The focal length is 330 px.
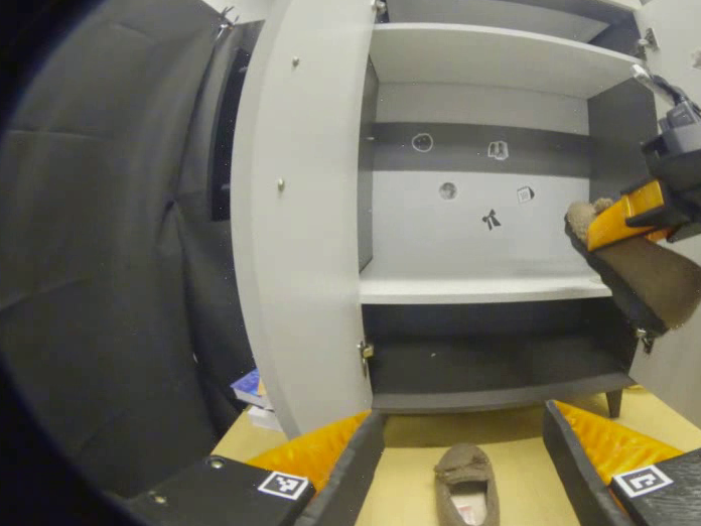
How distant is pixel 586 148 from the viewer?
1.734 feet

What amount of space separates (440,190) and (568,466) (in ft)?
2.03

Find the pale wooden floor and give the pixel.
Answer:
(533, 499)

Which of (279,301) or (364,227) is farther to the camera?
(364,227)

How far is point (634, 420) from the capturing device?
351 millimetres

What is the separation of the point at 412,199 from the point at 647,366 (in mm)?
584

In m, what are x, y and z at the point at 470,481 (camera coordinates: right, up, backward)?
(0.132, -0.352, -0.331)

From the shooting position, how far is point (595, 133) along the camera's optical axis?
0.48 metres

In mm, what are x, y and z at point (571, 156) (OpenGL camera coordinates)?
(467, 270, -544)

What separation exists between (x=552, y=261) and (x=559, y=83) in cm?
43.9

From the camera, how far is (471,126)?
1.905 ft

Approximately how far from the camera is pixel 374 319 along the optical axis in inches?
27.60

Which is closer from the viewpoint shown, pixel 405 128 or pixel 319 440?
pixel 319 440

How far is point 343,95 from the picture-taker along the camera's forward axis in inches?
11.75

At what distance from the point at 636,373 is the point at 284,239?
1.926ft

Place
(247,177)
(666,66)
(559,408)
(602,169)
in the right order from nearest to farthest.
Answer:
(559,408), (247,177), (666,66), (602,169)

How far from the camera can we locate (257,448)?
0.55 metres

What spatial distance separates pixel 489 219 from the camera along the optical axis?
620 millimetres
